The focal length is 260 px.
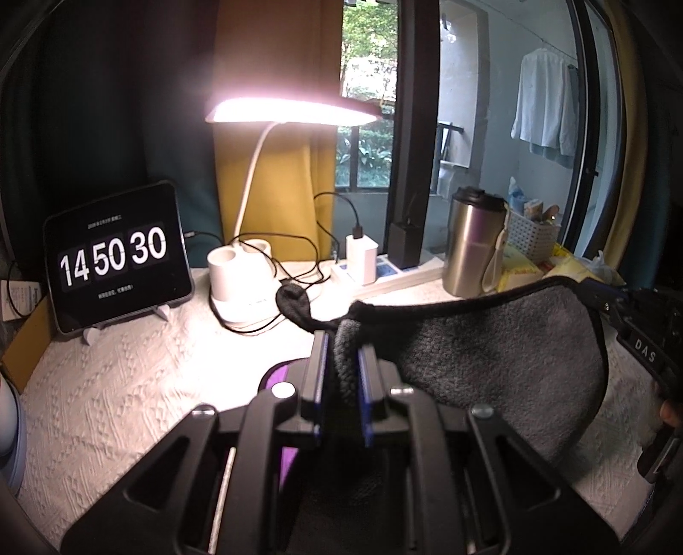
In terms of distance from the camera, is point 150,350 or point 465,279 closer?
point 150,350

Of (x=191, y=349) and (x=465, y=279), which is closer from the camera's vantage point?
(x=191, y=349)

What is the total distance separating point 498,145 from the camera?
1795 mm

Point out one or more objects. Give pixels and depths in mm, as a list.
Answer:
- grey towel (470,359): 144 mm
- white tablecloth (128,384): 204 mm
- lamp (295,113): 177 mm

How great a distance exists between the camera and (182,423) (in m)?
0.060

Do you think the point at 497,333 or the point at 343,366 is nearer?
the point at 343,366

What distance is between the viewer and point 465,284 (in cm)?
37.4

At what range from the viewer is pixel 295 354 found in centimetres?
28.1

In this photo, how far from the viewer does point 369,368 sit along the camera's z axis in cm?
9.3

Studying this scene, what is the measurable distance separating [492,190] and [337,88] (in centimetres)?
230.3

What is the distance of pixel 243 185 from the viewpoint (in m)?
0.323

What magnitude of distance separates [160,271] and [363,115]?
327mm

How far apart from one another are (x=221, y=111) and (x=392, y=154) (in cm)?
47.1

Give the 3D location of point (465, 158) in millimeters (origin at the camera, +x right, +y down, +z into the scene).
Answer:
(1094, -1026, 1925)

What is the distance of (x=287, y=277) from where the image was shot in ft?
1.355

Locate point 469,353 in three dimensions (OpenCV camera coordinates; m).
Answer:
(0.083, 0.049, 0.146)

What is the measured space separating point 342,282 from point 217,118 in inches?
11.11

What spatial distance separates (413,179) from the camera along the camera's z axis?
0.505 metres
